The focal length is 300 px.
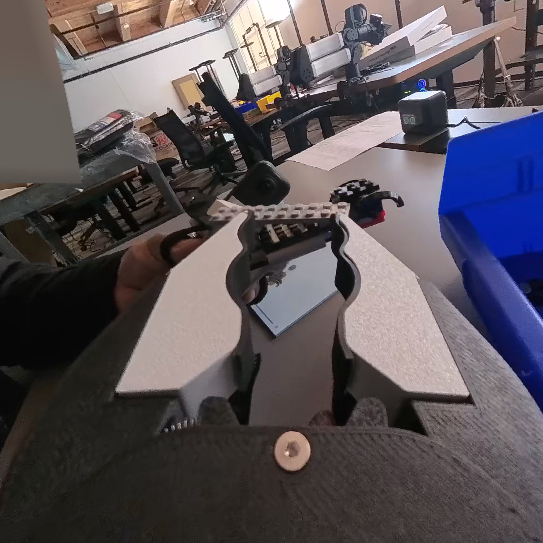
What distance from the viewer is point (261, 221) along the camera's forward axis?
0.167m

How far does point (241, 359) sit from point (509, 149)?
0.735 feet

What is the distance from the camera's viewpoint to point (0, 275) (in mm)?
351

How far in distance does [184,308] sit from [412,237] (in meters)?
0.266

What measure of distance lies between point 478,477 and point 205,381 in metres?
0.052

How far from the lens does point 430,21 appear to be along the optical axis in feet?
4.072

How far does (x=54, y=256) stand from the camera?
2547 millimetres

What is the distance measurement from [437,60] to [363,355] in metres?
1.424

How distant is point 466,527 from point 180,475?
43 mm

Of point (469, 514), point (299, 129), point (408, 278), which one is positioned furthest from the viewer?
point (299, 129)

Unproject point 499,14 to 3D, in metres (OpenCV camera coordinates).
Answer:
(2.273, -2.563, 2.607)

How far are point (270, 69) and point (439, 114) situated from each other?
1526 millimetres

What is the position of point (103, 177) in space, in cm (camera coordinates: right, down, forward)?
(-89.0, -51.8, 165.2)

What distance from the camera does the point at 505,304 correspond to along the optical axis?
140 millimetres

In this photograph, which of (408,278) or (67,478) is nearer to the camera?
(67,478)

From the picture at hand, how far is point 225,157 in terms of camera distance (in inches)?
146.10

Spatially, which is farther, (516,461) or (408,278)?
(408,278)

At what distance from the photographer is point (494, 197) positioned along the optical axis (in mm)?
202

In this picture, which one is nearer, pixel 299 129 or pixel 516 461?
pixel 516 461

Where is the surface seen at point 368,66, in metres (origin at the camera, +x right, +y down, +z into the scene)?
(0.530, -1.119, 1.500)

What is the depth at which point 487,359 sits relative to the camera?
2.75 inches

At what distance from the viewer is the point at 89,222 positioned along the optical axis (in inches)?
165.14

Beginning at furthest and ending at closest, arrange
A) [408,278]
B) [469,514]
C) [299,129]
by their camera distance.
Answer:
[299,129], [408,278], [469,514]
